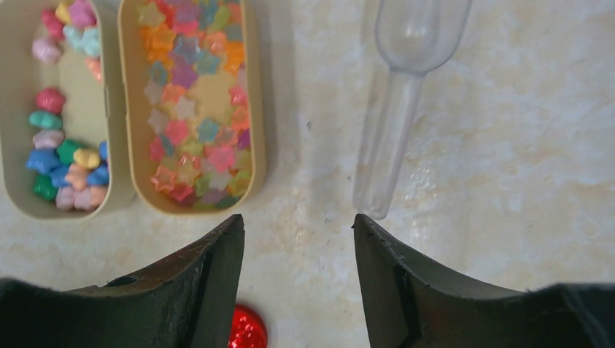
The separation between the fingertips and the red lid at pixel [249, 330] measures 17 centimetres.
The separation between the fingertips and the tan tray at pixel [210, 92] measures 17 centimetres.
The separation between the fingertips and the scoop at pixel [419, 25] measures 20 centimetres.
